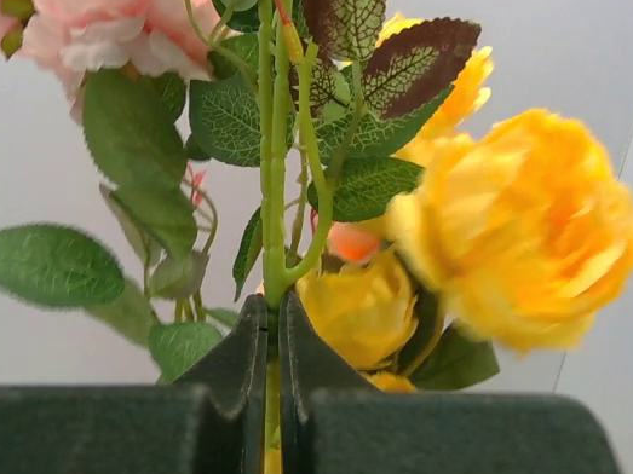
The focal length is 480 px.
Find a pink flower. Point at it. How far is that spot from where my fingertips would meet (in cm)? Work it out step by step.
Where the fingertips would meet: at (275, 306), depth: about 14.9 cm
Pink flower: at (108, 4), depth: about 15.4 cm
Ahead = object depth - fingertip depth = 15.4 - 14.9 = 0.5 cm
Right of the fingertips: about -5.5 cm
Down from the fingertips: about -9.8 cm
Distance = sqrt(ahead^2 + right^2 + down^2) = sqrt(0.5^2 + (-5.5)^2 + (-9.8)^2) = 11.2 cm
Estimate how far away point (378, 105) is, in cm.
11.4
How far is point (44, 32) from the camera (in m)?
0.16
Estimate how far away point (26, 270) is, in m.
0.15
